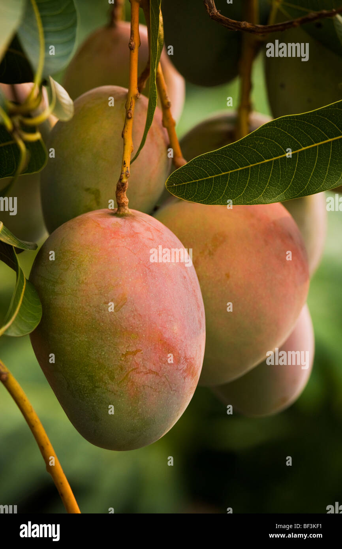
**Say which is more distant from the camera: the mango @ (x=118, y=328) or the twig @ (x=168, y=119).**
The twig.

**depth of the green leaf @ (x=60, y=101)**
0.346 m.

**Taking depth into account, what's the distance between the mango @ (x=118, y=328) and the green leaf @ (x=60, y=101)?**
0.106 m.

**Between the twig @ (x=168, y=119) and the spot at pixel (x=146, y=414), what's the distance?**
0.180 m.

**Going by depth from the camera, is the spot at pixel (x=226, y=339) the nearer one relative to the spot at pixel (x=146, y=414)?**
No.

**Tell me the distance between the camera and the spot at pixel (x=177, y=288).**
0.398 m.

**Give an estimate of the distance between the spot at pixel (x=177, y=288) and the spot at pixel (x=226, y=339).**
0.083 m.

